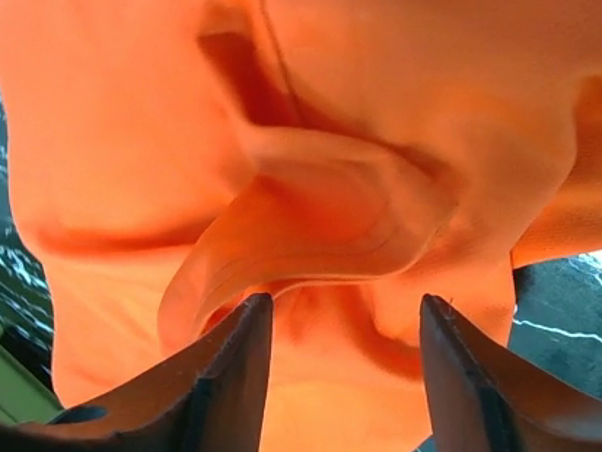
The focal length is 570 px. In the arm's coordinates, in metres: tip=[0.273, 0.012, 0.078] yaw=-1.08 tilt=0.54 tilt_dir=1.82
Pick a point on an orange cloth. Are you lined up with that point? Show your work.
Orange cloth: pixel (347, 134)
Where the gripper would land: (380, 261)
Error right in the image ≈ -0.020 m
Error up in the image ≈ 0.026 m
Image right, in the arm's axes = (cos(yaw), sin(yaw)) = (cos(-1.08), sin(-1.08)) = (0.471, -0.882)
Image up, in the arm's axes = (-sin(yaw), cos(yaw)) = (0.882, 0.471)
Move = error right × image right + error up × image up = -0.020 × (0.471, -0.882) + 0.026 × (0.882, 0.471) = (0.014, 0.030) m
Target = tip + move = (0.273, 0.012) + (0.014, 0.030) = (0.287, 0.042) m
Distance to move = √(0.014² + 0.030²) = 0.033 m
Lined up (within 0.02 m)? 0.033 ≥ 0.02, so no
